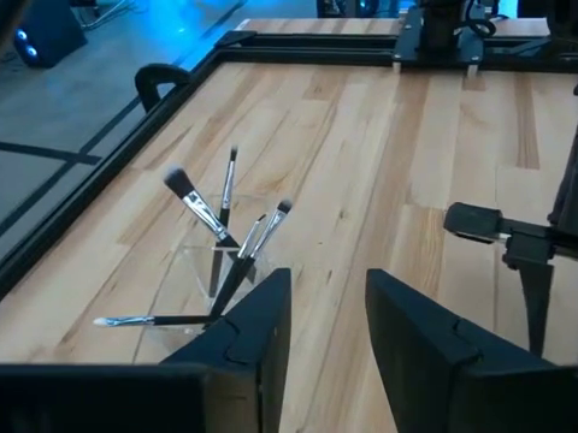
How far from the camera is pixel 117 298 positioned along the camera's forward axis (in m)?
0.382

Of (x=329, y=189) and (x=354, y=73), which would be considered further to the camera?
(x=354, y=73)

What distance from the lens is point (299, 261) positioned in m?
0.381

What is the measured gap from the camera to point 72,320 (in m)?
0.372

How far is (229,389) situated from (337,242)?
35.2 cm

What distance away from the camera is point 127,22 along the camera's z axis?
371.5 centimetres

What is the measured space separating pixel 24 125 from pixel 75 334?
2.773 meters

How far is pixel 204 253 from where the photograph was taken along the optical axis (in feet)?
1.326

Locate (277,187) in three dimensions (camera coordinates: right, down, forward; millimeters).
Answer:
(-13, -34, 460)

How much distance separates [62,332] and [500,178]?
1.540ft

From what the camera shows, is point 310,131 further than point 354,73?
No

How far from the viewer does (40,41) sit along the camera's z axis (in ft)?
10.141

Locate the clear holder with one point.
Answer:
(208, 259)

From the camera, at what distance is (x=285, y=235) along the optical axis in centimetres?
40.7

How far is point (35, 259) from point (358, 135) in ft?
1.334

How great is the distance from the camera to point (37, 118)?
2.602 meters

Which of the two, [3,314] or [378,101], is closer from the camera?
[3,314]

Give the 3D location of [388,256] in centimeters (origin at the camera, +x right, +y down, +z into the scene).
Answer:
(9.4, 3.8, 37.0)
